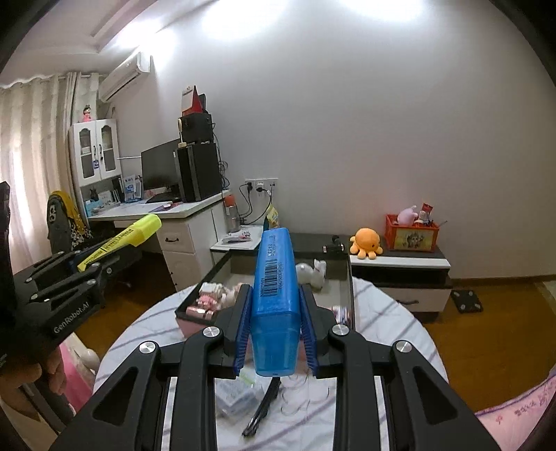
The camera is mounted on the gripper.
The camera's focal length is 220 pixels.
How far away does the blue highlighter sit from the point where this was shot? (in cm) Leave out the unit.
9.6

What's the grasp width for the blue highlighter? (in cm) Leave out the unit.
2.3

How far off is the red box at (419, 238) from whoever took this picture? (in cm) Leave out the unit.
103.8

Quick one: depth of the monitor? (in cm) Leave out the unit.
147.4

